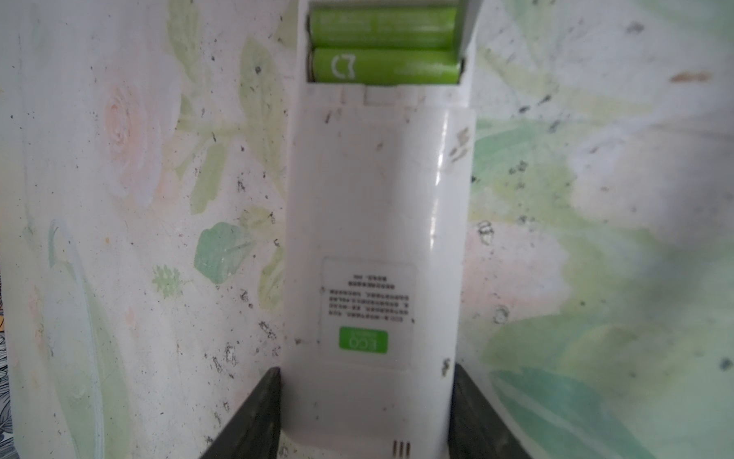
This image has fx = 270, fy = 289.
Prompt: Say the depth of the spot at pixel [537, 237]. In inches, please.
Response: It's about 3.3 in away.

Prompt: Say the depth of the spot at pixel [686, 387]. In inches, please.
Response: It's about 2.9 in away.

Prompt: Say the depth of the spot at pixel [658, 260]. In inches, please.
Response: It's about 2.9 in away.

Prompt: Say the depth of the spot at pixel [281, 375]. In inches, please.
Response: It's about 3.5 in away.

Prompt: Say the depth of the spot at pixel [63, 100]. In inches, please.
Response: It's about 9.0 in away.

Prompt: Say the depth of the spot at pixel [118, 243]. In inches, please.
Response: It's about 8.2 in away.

